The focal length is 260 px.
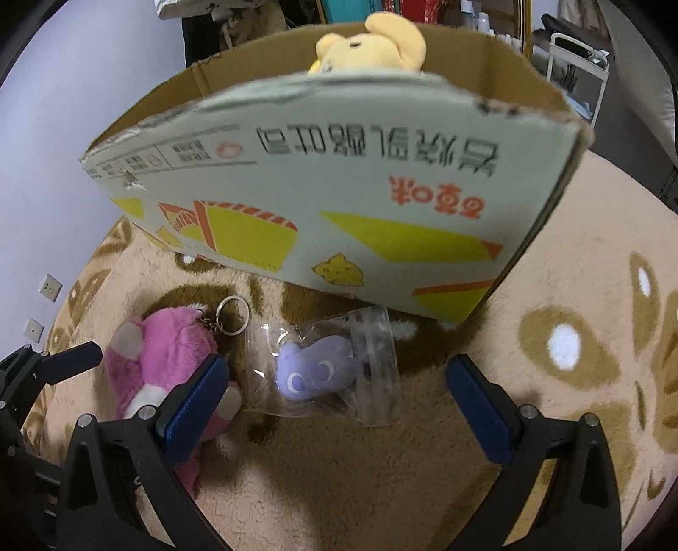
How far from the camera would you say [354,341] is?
126 mm

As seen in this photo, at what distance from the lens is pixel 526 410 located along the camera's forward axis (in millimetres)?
60

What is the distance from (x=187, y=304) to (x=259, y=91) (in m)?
0.155

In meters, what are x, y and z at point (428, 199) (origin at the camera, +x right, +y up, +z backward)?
(0.023, 0.021, -0.061)

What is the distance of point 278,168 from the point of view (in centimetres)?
6.6

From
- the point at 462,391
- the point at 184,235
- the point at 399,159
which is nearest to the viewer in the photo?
the point at 399,159

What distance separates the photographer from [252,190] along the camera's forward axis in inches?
3.11

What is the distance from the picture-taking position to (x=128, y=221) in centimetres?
26.1

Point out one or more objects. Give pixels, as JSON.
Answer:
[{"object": "clear plastic bag", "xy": [326, 368]}]

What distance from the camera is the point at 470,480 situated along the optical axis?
84 millimetres

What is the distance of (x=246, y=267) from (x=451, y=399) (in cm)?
13.3

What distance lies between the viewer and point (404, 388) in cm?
11.5

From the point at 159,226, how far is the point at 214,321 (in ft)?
0.242

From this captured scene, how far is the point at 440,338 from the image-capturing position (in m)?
0.123

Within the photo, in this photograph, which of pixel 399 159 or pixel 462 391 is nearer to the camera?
pixel 399 159

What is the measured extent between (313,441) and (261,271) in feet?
0.319

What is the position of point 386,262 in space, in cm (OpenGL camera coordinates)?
(1.8, 0.7, -9.4)

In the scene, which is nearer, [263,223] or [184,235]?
[263,223]
